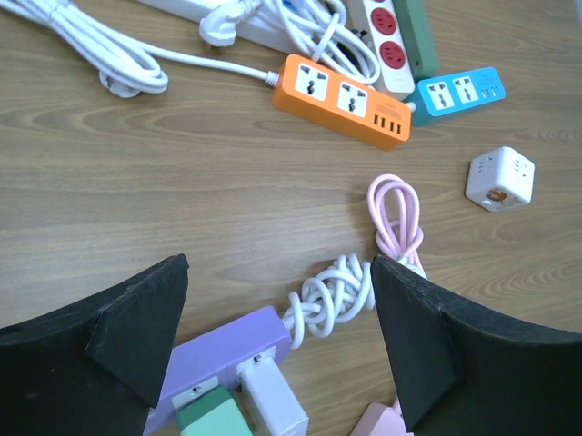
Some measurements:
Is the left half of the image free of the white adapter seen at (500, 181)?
yes
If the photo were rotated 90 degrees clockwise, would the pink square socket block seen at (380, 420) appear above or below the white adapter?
above
